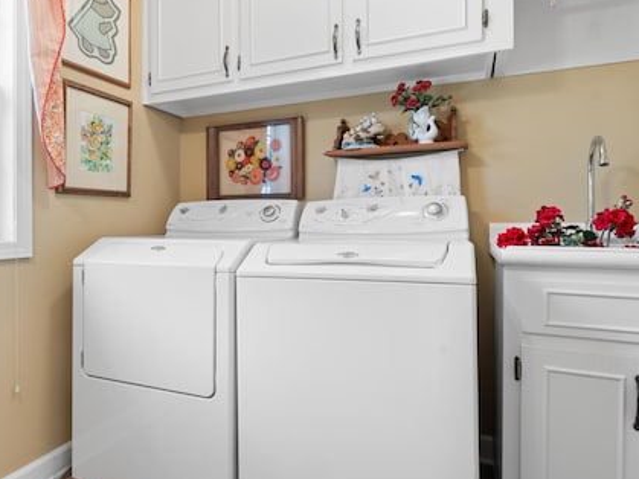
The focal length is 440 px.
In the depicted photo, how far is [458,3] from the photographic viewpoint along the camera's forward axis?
5.44ft

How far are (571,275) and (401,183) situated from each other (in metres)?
0.90

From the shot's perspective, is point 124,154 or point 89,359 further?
point 124,154

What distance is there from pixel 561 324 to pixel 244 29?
1710 mm

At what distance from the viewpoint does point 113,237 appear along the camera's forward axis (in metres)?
1.96

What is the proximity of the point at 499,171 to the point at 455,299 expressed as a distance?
3.16 feet

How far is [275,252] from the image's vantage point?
5.01 ft

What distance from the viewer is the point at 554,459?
1.38 m

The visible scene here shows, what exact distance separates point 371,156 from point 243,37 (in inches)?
32.5

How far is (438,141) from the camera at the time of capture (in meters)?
2.00

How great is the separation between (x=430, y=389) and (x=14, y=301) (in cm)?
154

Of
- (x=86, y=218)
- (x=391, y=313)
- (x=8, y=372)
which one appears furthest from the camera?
(x=86, y=218)

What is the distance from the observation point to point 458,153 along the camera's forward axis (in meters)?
2.03

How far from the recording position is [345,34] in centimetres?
182

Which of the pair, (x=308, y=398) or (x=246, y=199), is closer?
(x=308, y=398)

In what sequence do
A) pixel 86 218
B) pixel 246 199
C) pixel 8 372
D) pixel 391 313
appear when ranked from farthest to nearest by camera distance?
pixel 246 199, pixel 86 218, pixel 8 372, pixel 391 313

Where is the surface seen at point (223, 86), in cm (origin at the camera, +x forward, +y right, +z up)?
(203, -47, 74)

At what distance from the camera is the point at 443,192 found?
2.02m

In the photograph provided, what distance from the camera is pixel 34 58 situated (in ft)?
5.01

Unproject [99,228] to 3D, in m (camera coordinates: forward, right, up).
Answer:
(1.98, -1.05, 0.06)

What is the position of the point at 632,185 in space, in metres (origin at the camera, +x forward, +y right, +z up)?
(1.90, 1.24, 0.23)

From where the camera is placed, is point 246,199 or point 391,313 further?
point 246,199

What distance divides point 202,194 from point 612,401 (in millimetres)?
2025
